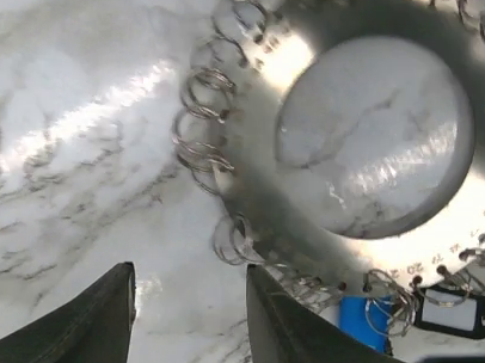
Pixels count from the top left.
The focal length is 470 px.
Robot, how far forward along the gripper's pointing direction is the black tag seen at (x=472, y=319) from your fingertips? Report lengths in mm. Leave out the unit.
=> 23
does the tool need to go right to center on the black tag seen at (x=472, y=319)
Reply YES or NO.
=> YES.
